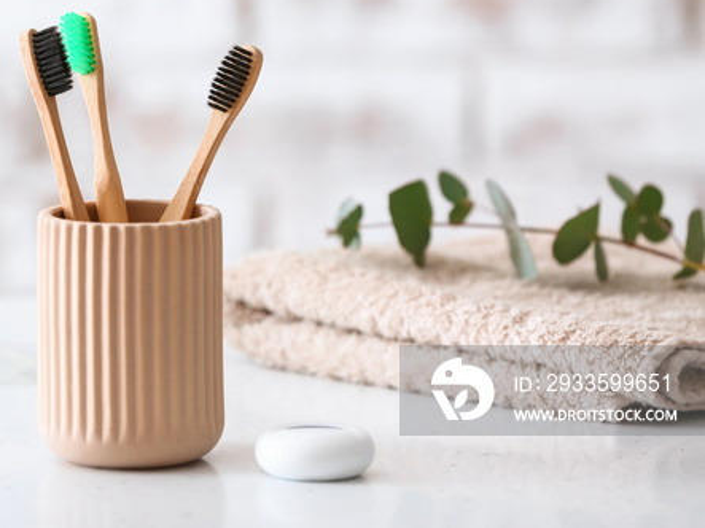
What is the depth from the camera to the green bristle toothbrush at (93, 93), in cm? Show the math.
Edges: (75, 12), (110, 222)
Physical span across the line of sight ≈ 8.3 cm
Span in the image = √((110 − 75)² + (222 − 12)²) = 213 px
Focal length ≈ 3030 px
Depth = focal length × physical span ÷ span in the image = 3030 × 8.3 ÷ 213 = 118.1 cm
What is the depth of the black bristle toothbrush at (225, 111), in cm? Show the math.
Edges: (251, 45), (171, 223)
Physical span across the line of sight ≈ 7.6 cm
Span in the image = √((251 − 171)² + (223 − 45)²) = 195 px
Depth = focal length × physical span ÷ span in the image = 3030 × 7.6 ÷ 195 = 118.1 cm
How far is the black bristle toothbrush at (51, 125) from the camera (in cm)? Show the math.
Edges: (35, 30), (88, 222)
Physical span across the line of sight ≈ 7.8 cm
Span in the image = √((88 − 35)² + (222 − 30)²) = 199 px
Depth = focal length × physical span ÷ span in the image = 3030 × 7.8 ÷ 199 = 118.8 cm
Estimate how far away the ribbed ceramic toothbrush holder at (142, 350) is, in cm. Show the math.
Edges: (131, 200), (131, 468)
Physical span across the line of sight ≈ 10.5 cm
Span in the image = 468 − 200 = 268 px
Depth = focal length × physical span ÷ span in the image = 3030 × 10.5 ÷ 268 = 118.7 cm
